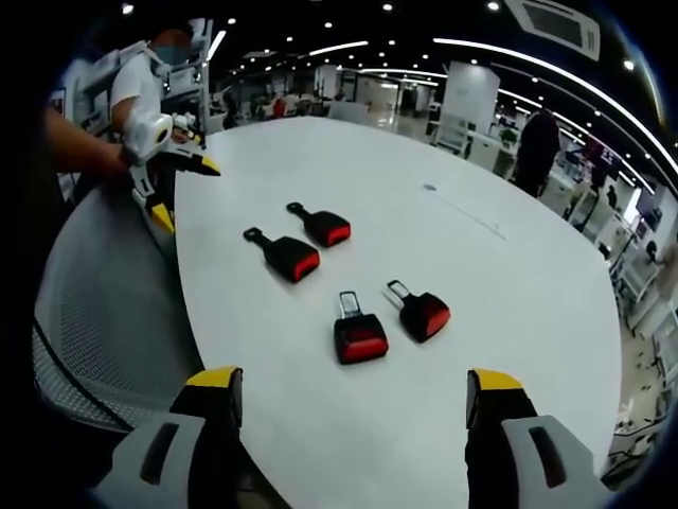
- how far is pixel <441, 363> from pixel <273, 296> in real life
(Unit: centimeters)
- Roughly 22 centimeters.
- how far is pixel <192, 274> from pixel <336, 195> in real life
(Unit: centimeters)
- Roughly 34 centimeters.
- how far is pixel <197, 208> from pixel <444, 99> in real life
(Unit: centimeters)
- Roughly 549 centimeters.
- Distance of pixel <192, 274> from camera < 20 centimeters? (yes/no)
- No.
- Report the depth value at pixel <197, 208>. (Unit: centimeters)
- Roughly 43 centimeters.
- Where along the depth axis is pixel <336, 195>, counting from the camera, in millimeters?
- Roughly 488 millimeters.
